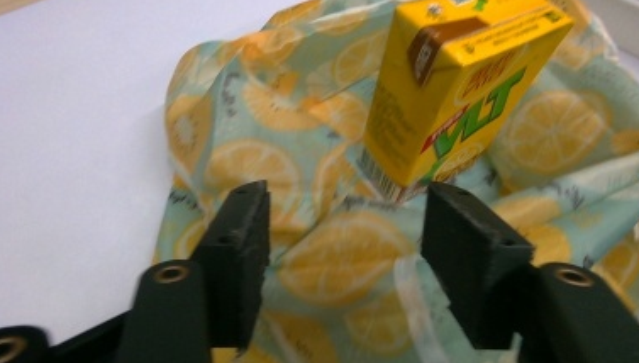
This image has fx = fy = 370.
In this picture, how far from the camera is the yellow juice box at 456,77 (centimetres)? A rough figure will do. about 14 cm
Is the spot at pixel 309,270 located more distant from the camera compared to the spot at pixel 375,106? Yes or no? no
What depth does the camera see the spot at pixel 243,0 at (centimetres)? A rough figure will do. about 32 cm
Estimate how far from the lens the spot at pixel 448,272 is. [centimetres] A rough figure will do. about 9 cm
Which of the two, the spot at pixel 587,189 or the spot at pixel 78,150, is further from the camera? the spot at pixel 78,150
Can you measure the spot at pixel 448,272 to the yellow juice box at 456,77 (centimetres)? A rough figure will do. about 8 cm
